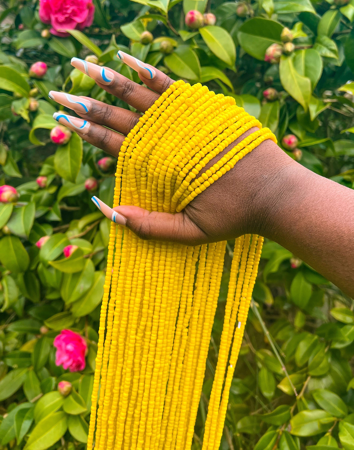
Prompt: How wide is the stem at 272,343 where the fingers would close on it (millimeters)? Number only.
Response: 3

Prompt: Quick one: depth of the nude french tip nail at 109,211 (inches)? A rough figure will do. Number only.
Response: 11

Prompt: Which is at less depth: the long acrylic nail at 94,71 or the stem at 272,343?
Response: long acrylic nail

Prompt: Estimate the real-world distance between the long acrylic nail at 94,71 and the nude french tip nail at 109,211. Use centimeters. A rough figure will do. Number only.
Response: 10

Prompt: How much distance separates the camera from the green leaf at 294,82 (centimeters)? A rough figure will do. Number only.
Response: 33

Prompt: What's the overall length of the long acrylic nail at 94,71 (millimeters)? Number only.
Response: 32

